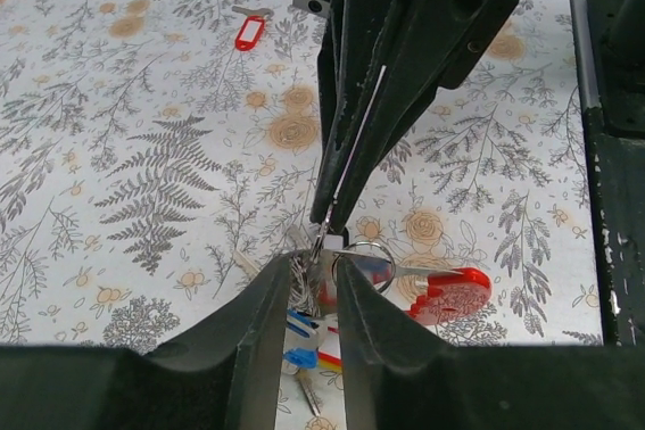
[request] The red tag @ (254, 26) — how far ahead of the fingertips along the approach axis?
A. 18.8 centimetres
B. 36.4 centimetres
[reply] B
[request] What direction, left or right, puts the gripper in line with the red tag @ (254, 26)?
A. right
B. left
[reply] B
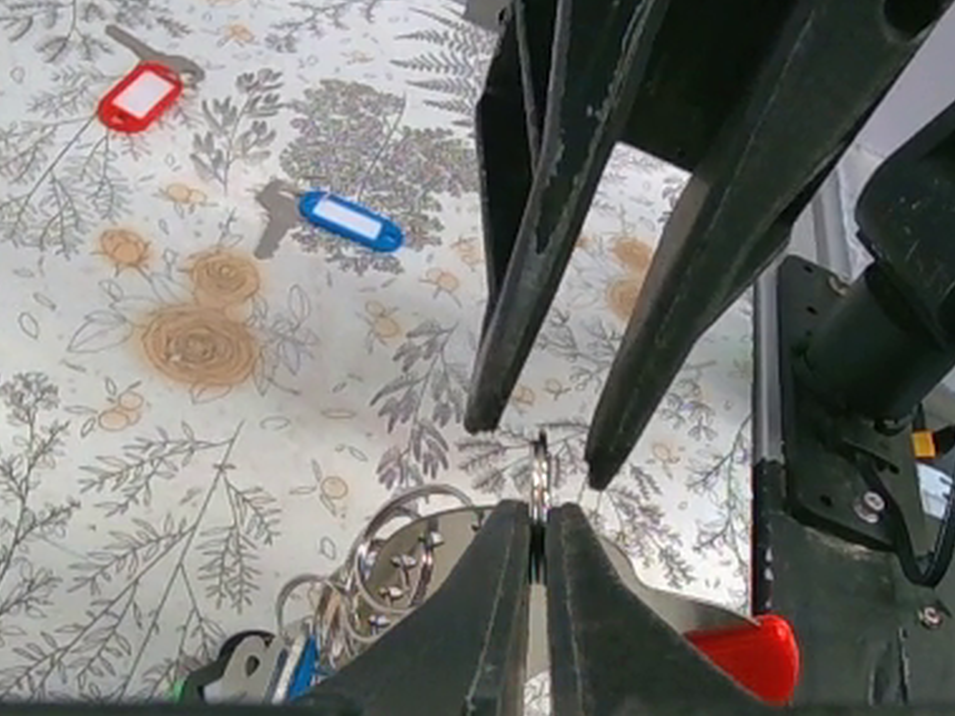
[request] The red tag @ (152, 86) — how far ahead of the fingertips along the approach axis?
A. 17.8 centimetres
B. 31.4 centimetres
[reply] B
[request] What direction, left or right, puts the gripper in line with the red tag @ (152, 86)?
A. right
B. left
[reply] B
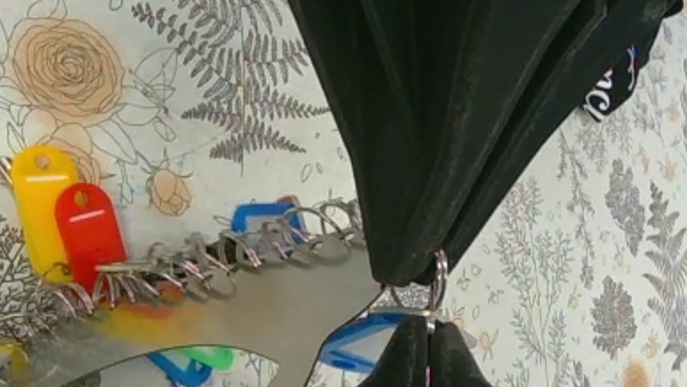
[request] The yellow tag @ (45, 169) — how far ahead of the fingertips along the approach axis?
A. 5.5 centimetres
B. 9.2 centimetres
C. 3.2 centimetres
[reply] B
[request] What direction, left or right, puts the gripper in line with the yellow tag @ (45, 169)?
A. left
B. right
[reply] A
